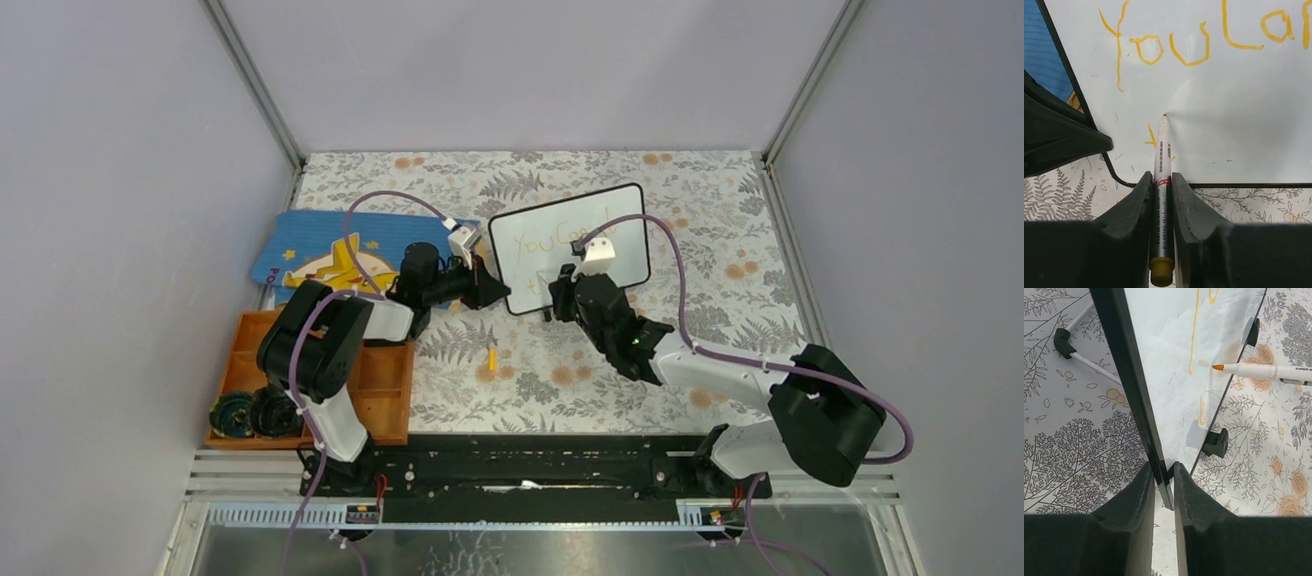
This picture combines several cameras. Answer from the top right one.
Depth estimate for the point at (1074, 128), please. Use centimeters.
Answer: 21.5 cm
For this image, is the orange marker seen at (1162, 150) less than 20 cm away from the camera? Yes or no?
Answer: Yes
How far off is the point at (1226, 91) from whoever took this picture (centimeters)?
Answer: 18.9 cm
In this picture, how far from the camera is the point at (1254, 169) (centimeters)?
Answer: 22.7 cm
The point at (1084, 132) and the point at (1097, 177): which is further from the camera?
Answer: The point at (1097, 177)
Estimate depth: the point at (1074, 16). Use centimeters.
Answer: 18.0 cm
